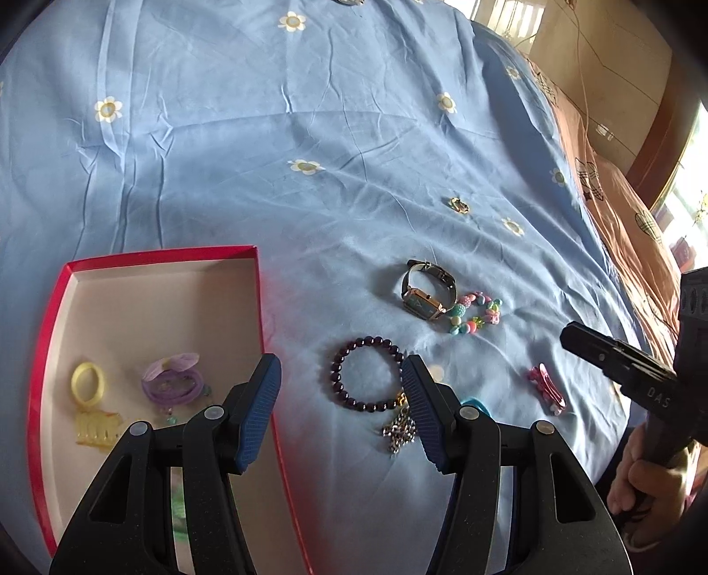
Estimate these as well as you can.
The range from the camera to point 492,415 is 0.188 meters.
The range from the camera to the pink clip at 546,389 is 0.201 meters.
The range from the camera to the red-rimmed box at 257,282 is 0.203 meters.
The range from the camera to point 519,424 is 0.182 meters.
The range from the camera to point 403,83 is 0.390 meters.
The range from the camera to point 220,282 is 0.225 meters.
